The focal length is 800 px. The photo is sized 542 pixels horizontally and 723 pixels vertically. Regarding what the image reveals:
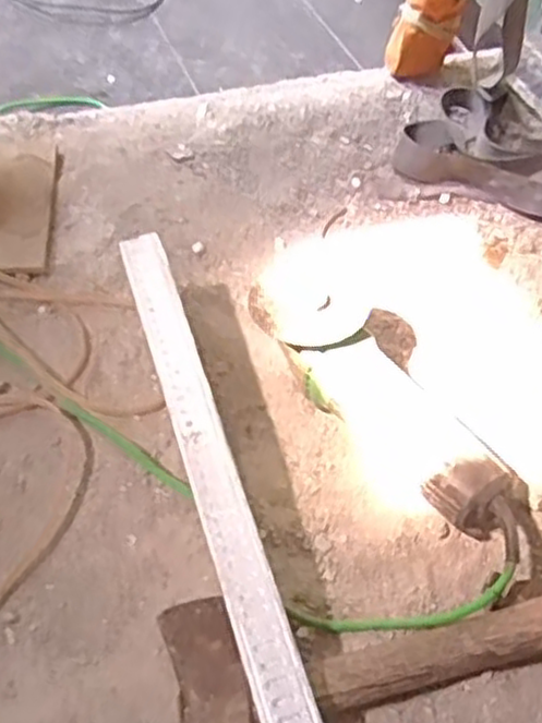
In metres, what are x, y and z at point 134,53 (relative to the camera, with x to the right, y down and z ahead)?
(-0.221, -0.500, 1.339)

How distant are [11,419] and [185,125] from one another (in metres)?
0.45

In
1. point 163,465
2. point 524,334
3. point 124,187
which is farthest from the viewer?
point 124,187

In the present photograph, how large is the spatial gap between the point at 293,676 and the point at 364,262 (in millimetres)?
442

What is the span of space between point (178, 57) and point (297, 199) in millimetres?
596

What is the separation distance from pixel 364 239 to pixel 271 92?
290 millimetres

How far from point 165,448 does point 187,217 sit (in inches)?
11.61

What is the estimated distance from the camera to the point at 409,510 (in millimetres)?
615

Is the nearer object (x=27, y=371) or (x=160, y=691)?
(x=160, y=691)

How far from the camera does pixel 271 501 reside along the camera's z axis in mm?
626

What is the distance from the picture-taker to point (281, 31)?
4.584ft

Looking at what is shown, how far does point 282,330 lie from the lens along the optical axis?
0.65 metres

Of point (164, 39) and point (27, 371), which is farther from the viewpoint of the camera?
point (164, 39)

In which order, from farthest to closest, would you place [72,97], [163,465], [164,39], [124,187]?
[164,39] → [72,97] → [124,187] → [163,465]

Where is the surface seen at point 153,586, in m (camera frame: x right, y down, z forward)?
(-0.086, 0.165, 0.581)

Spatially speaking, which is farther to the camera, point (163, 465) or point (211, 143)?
point (211, 143)

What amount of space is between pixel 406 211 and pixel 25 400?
0.44 metres

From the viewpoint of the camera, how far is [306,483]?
64.0cm

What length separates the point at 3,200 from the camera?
840 mm

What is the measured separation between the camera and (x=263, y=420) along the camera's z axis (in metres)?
0.68

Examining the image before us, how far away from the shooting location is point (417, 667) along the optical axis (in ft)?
1.65

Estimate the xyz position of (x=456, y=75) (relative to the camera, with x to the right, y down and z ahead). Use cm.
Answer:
(23.9, -36.6, 103.4)

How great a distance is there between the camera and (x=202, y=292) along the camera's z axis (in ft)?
2.58
